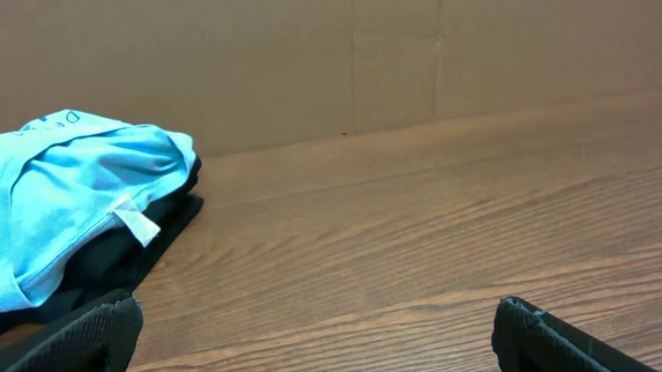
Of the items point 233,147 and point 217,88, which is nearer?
point 217,88

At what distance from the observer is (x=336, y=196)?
47.7 cm

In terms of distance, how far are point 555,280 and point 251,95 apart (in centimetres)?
46.6

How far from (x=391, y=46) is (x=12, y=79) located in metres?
0.557

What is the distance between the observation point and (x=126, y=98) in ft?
1.790

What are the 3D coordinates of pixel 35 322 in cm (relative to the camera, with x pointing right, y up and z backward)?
(-24.8, -11.5, -30.5)

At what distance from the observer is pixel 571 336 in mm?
73

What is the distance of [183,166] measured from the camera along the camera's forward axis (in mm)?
406

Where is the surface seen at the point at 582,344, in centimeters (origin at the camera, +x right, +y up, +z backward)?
(4.6, -2.9, -7.0)

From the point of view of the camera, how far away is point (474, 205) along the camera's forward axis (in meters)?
0.443

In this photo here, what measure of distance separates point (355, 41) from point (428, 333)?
0.447 meters

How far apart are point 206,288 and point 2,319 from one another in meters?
0.163

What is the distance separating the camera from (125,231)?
34.0 centimetres

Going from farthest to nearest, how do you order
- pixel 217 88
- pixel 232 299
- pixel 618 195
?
pixel 217 88
pixel 618 195
pixel 232 299

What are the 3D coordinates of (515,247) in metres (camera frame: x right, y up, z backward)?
(0.181, -0.061, -0.375)

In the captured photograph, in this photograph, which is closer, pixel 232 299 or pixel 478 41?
pixel 232 299

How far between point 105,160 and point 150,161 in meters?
0.046

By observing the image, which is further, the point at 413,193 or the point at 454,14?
the point at 454,14

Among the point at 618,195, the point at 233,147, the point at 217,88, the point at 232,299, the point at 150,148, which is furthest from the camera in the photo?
the point at 233,147

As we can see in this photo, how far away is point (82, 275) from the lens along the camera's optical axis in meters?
0.313

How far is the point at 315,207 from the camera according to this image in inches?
18.03

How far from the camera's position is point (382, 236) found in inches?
15.87

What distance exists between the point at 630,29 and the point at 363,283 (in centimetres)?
72.7
